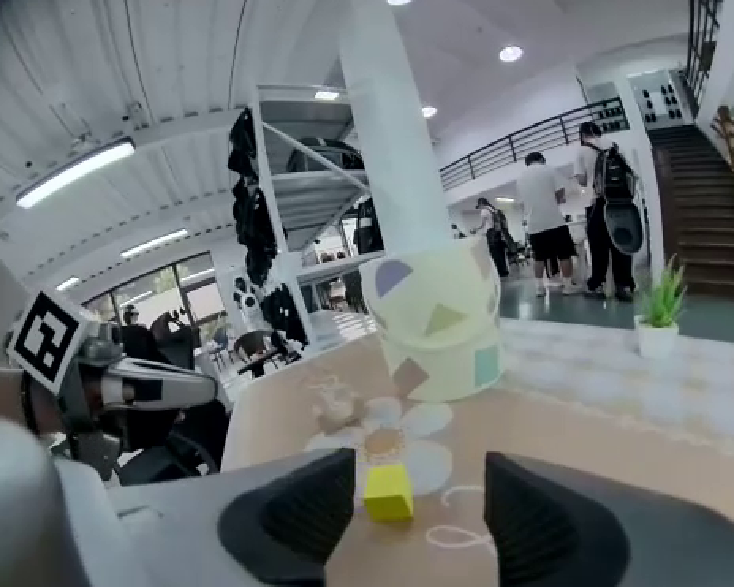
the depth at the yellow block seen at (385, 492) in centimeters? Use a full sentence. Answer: Seen from the camera, the yellow block seen at (385, 492) lies at a depth of 13.2 cm.
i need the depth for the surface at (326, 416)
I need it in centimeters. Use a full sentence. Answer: The surface at (326, 416) has a depth from the camera of 29.8 cm.
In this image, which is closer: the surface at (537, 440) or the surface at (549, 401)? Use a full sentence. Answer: The nearer to the camera, of the surface at (537, 440) and the surface at (549, 401), is the surface at (537, 440).
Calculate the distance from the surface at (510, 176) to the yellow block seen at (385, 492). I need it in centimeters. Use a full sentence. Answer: The segment joining the surface at (510, 176) and the yellow block seen at (385, 492) has a length of 664.1 cm.
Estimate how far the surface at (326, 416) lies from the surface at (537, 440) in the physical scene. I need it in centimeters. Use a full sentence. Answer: A string stretched from the surface at (537, 440) to the surface at (326, 416) would measure 25.6 cm.
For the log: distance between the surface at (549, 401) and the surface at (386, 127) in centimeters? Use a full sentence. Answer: A string stretched from the surface at (549, 401) to the surface at (386, 127) would measure 109.4 cm.
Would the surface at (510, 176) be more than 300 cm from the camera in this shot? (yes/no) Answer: Yes.
